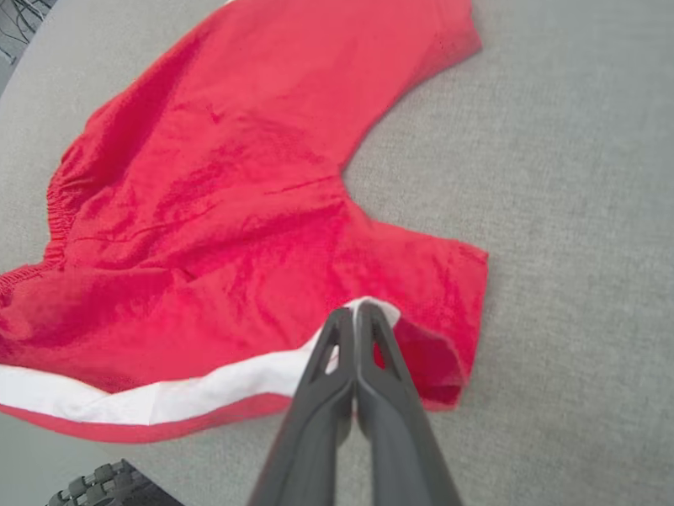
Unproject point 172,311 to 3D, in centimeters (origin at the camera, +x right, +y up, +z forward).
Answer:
(-9.4, -3.3, 23.8)

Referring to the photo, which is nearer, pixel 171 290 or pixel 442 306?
pixel 442 306

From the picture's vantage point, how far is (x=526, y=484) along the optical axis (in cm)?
15.5

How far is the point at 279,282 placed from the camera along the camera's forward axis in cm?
22.1

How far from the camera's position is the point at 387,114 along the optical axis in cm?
24.8

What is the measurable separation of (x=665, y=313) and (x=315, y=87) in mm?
215

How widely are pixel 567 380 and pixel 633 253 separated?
2.22 inches

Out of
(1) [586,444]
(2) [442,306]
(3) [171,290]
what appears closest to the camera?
(1) [586,444]

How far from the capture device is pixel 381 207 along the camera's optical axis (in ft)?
0.74

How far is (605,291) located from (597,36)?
12.9 cm

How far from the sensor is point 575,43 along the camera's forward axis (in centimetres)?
20.4

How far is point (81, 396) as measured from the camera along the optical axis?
0.671ft

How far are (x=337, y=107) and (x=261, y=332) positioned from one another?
0.463 ft

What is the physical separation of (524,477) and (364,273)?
11.2 centimetres

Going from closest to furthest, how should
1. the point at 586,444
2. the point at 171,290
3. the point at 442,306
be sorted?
the point at 586,444 → the point at 442,306 → the point at 171,290

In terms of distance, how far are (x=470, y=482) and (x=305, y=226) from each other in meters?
0.15

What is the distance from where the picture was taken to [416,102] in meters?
0.24

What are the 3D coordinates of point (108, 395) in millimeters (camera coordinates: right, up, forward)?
(-113, -71, 204)

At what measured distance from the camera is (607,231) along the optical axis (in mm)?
166

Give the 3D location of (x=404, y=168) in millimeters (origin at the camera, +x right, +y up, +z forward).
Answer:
(36, 45, 227)

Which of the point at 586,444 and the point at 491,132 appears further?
the point at 491,132

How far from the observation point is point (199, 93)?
11.29 inches
